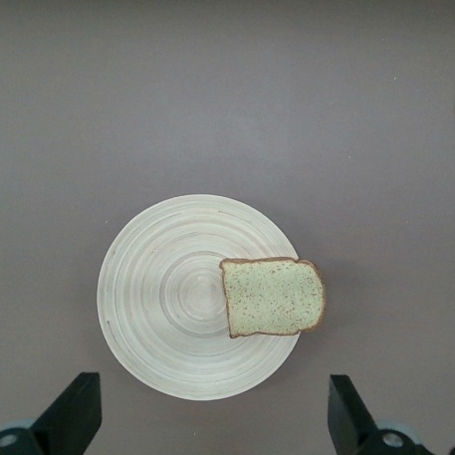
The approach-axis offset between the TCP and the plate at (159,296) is 404 mm.
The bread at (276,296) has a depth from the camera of 537 mm.
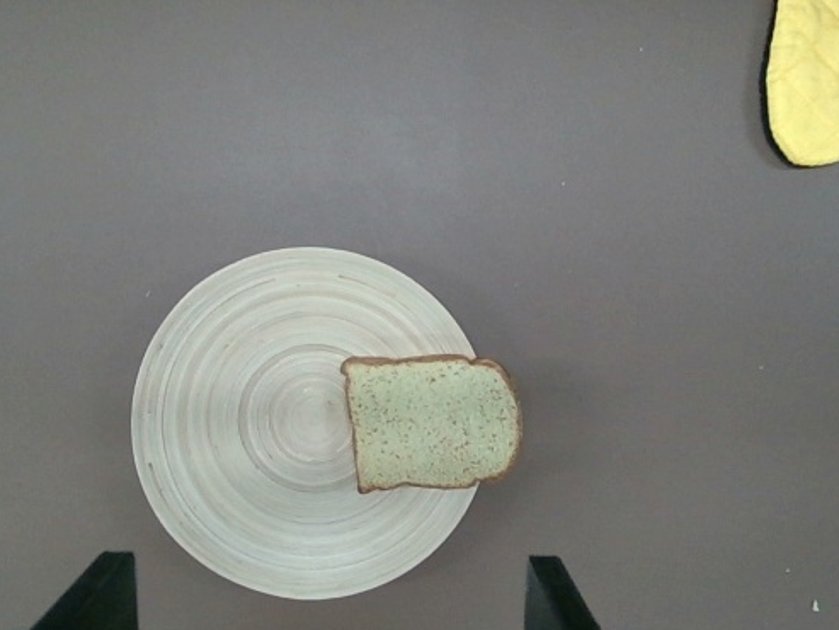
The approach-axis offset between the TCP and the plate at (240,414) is 405 mm.
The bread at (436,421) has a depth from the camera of 537 mm.
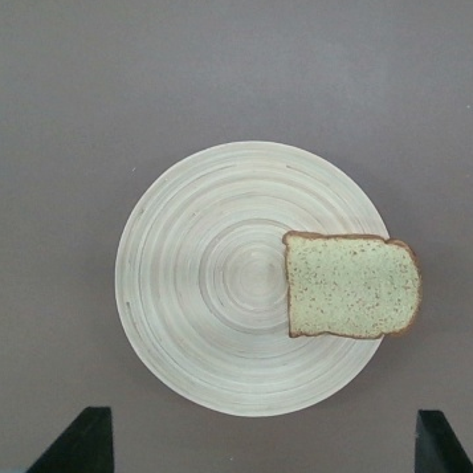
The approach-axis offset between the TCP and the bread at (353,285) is 369 mm.
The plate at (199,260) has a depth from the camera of 566 mm.
